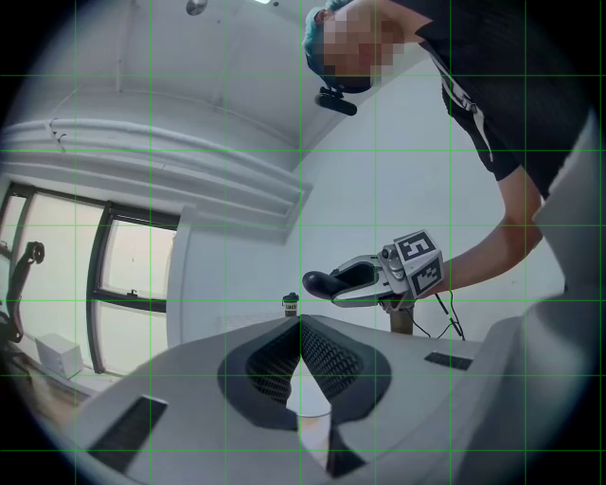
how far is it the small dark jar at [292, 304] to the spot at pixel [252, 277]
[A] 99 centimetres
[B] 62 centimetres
[B]
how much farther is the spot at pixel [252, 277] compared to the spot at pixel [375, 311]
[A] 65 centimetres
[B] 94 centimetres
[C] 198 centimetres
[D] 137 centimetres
[A]
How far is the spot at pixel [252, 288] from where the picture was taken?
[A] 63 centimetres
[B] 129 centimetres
[B]
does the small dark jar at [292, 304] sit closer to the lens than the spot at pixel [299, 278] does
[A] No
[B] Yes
[B]
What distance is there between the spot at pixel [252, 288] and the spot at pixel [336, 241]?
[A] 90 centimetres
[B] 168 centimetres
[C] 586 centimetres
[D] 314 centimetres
[A]
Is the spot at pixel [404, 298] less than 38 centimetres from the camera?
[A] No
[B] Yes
[B]
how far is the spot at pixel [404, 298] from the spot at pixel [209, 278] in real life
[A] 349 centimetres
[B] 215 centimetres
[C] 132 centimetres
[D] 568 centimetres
[C]
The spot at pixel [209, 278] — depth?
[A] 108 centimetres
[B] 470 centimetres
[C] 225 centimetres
[A]
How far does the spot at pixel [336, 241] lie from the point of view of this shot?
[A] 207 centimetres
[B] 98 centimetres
[B]
